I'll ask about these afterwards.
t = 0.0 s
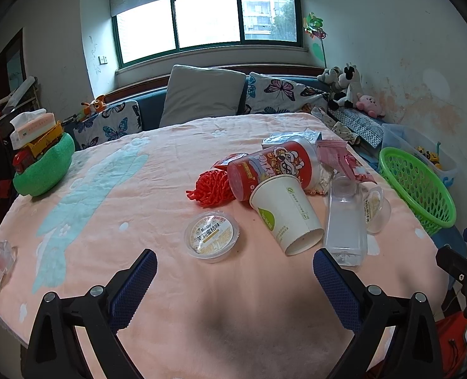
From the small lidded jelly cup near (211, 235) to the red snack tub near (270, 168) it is 112 millimeters.
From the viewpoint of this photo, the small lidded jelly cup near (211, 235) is 229 millimeters away.
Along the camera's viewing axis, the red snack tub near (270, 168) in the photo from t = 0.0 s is 243 millimeters out.
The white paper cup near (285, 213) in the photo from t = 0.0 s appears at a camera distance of 207 millimeters.
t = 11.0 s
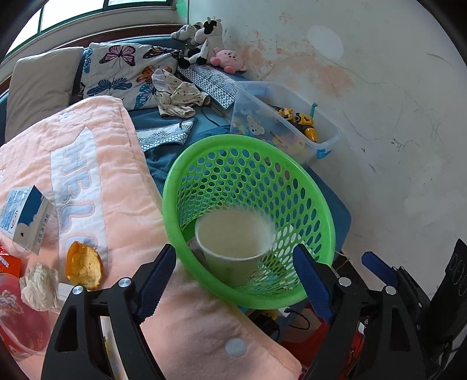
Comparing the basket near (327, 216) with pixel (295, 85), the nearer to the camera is the basket near (327, 216).
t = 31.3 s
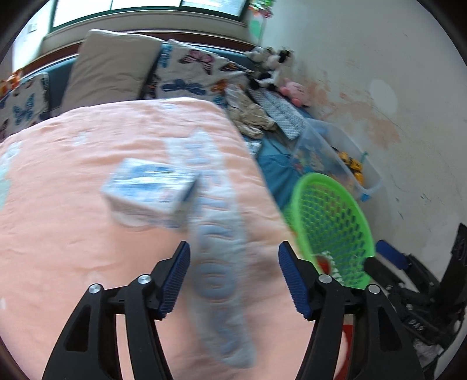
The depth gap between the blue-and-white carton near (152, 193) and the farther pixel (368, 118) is 499 millimeters.
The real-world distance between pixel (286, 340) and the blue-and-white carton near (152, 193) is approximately 241 millimeters.
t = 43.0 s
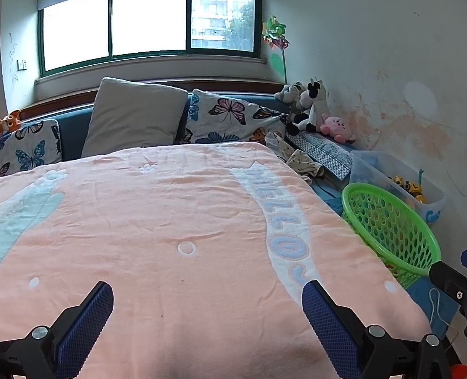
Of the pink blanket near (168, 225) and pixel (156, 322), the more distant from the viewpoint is the pink blanket near (168, 225).
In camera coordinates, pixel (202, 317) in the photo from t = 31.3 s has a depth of 168 millimeters.
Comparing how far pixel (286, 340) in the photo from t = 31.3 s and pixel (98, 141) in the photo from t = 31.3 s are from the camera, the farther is pixel (98, 141) in the photo from t = 31.3 s.
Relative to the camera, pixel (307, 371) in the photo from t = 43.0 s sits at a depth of 169 millimeters.
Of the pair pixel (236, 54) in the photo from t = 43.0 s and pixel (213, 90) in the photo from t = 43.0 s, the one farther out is pixel (236, 54) in the photo from t = 43.0 s.
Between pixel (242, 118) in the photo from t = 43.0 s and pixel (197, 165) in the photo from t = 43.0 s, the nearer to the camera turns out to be pixel (197, 165) in the photo from t = 43.0 s.
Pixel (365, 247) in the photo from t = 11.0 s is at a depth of 756 millimeters.
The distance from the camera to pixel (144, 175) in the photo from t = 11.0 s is 229 millimeters.
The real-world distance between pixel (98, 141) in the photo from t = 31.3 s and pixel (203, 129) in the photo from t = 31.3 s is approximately 218 millimeters.
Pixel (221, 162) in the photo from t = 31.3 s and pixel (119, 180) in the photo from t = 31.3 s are 178 millimeters apart.
